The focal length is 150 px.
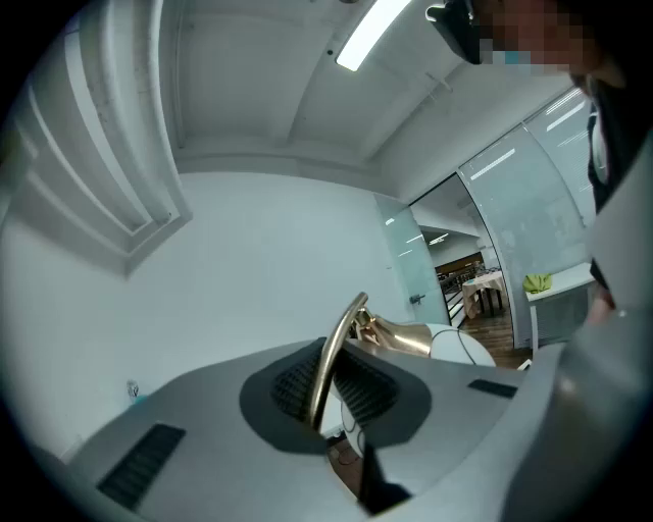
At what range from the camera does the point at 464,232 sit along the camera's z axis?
11.495ft

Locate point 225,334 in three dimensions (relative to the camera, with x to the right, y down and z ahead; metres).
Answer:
(-0.639, 0.468, 0.815)

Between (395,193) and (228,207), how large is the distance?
96.80 inches

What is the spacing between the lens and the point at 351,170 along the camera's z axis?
2225mm

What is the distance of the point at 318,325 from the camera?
3.606ft

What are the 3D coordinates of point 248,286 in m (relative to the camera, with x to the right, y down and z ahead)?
(-0.537, 0.178, 0.975)

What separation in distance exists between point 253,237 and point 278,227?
21.2cm

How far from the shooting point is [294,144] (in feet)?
5.923

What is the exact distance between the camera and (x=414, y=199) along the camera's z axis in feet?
6.983

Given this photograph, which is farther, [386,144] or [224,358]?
[386,144]

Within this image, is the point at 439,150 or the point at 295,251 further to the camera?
the point at 439,150

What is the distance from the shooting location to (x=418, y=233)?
6.751 ft

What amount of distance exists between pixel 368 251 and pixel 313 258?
62.5 centimetres

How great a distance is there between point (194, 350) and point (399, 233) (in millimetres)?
2291

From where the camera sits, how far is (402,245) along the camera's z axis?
182.0 centimetres

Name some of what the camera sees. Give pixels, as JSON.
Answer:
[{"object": "shade", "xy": [406, 336]}]

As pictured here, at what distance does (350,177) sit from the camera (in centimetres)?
214.9

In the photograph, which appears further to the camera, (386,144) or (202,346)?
(386,144)
